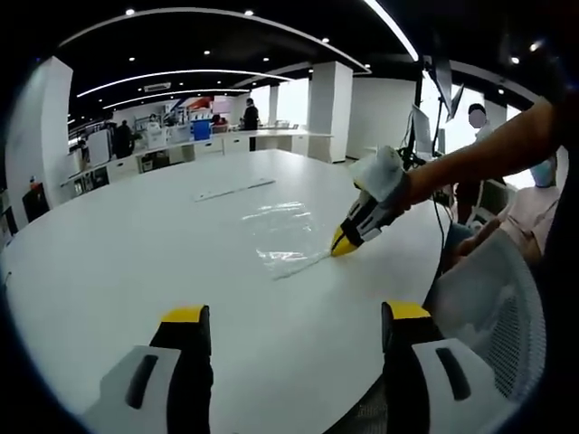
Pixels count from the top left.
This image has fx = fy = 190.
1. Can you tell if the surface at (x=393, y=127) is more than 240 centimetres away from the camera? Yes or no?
Yes.
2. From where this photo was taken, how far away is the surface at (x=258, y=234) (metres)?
It's about 0.387 metres away.
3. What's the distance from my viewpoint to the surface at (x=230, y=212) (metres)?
That's 0.461 metres.
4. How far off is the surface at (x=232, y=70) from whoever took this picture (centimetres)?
About 430.3 centimetres from the camera.
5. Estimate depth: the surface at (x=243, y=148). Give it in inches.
Looks like 100.6 inches.
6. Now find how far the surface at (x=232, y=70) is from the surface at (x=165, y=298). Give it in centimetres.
Best guess: 640.6 centimetres.
